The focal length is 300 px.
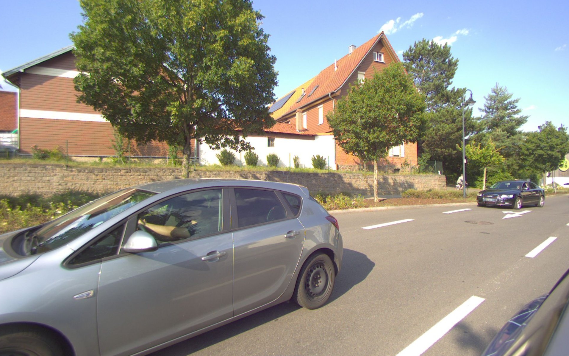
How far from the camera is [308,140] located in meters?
25.5

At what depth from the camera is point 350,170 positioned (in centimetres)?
2336

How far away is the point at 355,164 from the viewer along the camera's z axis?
1053 inches

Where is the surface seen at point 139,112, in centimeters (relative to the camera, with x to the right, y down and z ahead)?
(-457, -199, 925)

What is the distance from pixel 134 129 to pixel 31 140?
12506 mm

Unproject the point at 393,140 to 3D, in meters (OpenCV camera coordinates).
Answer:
(5.64, -1.86, 15.32)

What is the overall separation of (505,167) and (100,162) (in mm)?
38380

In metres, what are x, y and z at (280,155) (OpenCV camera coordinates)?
(-0.35, -1.81, 24.35)

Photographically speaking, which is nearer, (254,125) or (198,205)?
(198,205)

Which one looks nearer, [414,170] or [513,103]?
[414,170]

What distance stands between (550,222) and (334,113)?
10474 millimetres

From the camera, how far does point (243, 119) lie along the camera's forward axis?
1173 cm

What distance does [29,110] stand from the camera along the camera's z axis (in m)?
17.4

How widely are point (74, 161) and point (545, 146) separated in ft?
130

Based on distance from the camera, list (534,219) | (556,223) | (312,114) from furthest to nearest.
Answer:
(312,114), (534,219), (556,223)

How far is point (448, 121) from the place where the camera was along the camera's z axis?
29.1 meters

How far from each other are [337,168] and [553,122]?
878 inches

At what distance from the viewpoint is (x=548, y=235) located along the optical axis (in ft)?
25.3

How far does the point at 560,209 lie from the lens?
47.9ft

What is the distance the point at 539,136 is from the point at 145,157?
35382 millimetres

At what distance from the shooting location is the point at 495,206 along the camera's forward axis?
51.5 feet

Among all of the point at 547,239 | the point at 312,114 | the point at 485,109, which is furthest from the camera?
the point at 485,109

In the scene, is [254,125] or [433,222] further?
[254,125]
